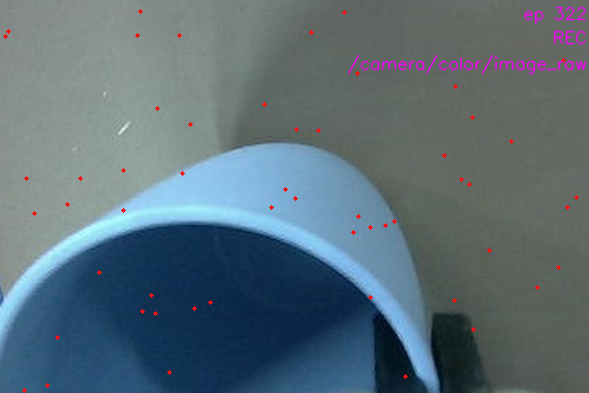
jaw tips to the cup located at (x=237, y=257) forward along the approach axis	8.1 centimetres
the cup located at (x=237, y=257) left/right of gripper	left
